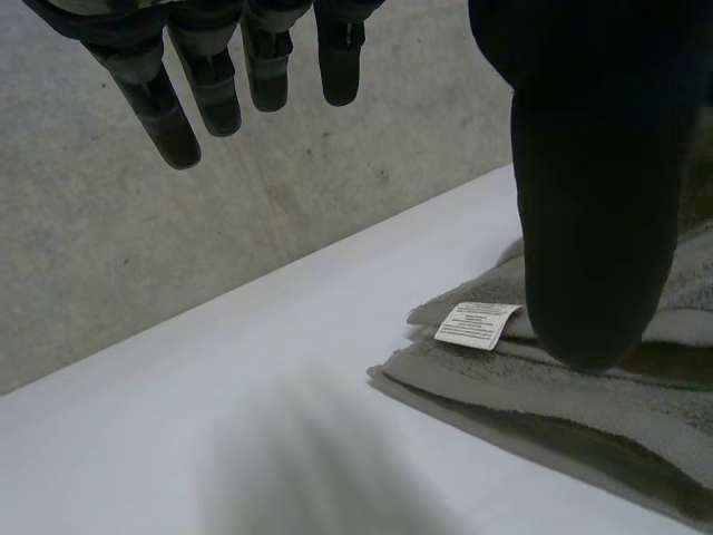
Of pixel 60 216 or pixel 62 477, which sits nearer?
pixel 62 477

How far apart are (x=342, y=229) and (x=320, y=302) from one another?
0.758 feet

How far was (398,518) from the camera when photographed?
0.239m

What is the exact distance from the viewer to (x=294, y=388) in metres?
0.385

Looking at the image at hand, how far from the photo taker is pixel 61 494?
345 millimetres

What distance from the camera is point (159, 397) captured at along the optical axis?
17.38 inches

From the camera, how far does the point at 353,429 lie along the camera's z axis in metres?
0.316

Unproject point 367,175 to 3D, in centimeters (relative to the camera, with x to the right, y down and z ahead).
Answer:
(1.6, -16.2, 74.2)

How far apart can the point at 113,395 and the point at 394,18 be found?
2.266 feet

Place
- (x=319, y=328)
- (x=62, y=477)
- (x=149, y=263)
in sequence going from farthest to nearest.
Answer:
(x=149, y=263) > (x=319, y=328) > (x=62, y=477)

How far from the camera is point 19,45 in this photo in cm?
51.2

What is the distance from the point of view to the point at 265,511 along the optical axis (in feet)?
0.897

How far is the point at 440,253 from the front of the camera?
1.843 feet

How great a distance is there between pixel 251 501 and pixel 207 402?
0.144 meters

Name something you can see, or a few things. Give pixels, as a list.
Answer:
- towel (558,391)

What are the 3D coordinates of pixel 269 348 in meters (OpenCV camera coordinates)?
(-0.095, 0.083, 0.469)

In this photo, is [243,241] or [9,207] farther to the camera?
[243,241]

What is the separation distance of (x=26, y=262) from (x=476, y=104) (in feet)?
2.495
